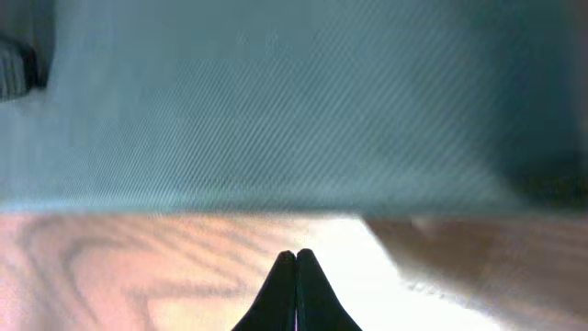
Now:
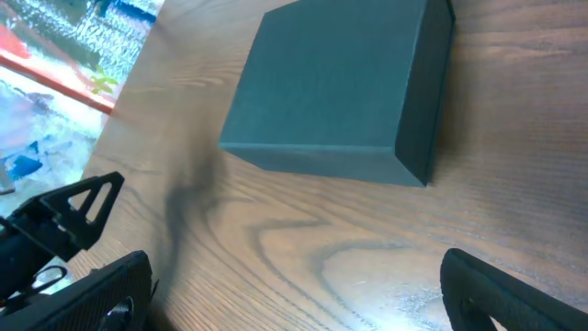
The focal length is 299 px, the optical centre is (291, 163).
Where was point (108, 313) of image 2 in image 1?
on the gripper
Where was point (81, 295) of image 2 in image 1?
on the gripper
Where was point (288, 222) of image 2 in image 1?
[187, 287]
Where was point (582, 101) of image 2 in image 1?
out of view
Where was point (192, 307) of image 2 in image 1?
out of view
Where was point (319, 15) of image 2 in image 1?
out of view
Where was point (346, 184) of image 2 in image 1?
[276, 212]
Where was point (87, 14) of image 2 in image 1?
out of view
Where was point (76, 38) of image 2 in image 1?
out of view
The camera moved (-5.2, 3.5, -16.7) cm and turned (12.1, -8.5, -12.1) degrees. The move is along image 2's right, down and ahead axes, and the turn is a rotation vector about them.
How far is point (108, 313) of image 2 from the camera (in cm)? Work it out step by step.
Same point in image 1: it moves with the camera, so can't triangulate
Estimated depth ≈ 8.2 cm
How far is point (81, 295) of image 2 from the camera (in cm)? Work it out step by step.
Same point in image 1: it moves with the camera, so can't triangulate
Estimated depth ≈ 6.9 cm
